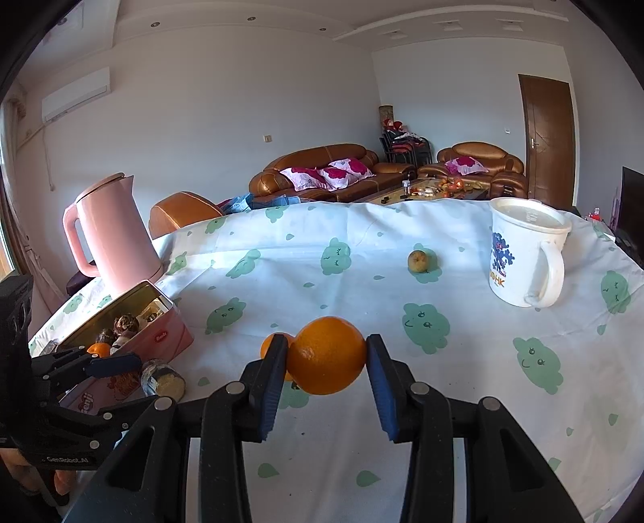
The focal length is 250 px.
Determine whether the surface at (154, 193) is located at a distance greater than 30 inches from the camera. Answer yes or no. Yes
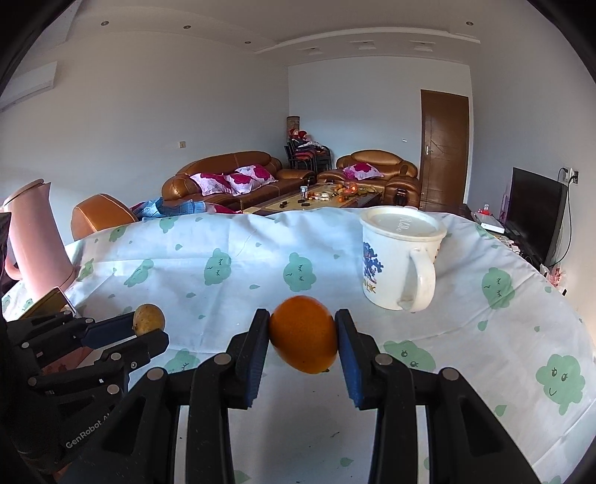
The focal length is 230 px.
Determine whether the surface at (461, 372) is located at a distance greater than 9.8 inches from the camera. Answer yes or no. No
